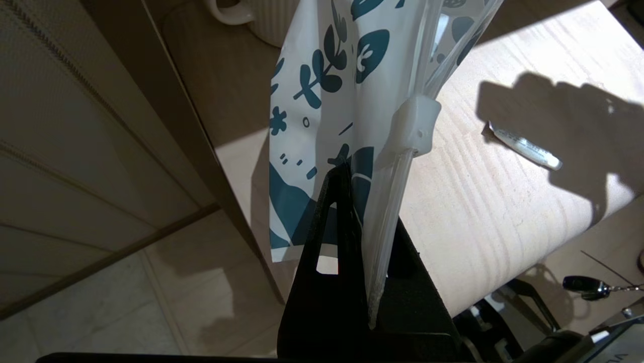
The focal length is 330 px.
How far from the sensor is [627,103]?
33.7 cm

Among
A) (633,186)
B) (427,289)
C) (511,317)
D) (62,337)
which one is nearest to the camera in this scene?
(427,289)

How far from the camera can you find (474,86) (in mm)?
319

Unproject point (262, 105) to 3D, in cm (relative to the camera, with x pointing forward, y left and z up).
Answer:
(28.5, 5.2, 7.0)

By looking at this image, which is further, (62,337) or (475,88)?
(62,337)

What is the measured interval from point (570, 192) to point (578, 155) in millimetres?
42

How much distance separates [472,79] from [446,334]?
0.31 metres

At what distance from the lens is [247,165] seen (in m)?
0.27

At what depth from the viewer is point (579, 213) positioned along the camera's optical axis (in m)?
0.29

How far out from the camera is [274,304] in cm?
104.8

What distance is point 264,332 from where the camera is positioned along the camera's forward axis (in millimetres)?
1025

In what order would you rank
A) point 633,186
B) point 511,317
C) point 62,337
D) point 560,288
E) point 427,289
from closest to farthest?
point 427,289, point 633,186, point 511,317, point 62,337, point 560,288

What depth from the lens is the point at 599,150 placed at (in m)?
0.32

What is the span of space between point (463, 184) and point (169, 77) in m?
0.24

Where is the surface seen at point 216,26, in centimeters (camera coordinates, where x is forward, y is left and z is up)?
(30.2, 9.8, 14.7)

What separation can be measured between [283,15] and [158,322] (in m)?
1.04

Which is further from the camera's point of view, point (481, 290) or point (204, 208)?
point (204, 208)

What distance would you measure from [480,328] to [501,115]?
723 mm

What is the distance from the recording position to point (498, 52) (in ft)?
1.10

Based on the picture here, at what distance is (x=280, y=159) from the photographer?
14.1 centimetres

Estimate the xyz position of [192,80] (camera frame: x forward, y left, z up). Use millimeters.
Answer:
(283, 113, 92)

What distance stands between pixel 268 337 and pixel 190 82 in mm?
931

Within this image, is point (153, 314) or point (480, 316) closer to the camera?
point (480, 316)
